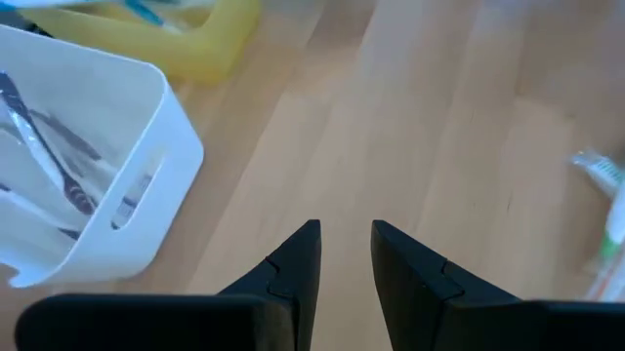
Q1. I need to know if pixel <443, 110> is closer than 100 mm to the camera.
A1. No.

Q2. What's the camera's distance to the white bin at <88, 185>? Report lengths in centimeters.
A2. 22.7 cm.

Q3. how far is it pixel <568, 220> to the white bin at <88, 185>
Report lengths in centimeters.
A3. 34.8 cm.

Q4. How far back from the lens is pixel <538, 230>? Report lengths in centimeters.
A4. 22.3 cm.

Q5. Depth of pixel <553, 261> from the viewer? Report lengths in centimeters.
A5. 21.5 cm.

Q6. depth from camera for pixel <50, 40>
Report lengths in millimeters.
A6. 208 mm.

